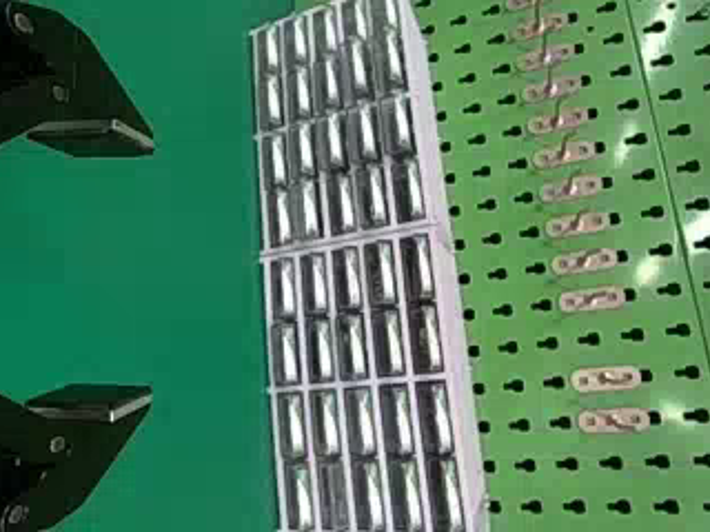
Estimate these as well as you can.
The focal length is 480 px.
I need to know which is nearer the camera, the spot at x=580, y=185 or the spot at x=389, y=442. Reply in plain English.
That's the spot at x=389, y=442.
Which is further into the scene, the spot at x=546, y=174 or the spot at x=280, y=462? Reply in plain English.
The spot at x=546, y=174 sits farther back.
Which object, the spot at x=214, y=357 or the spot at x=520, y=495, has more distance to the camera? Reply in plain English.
That's the spot at x=520, y=495.
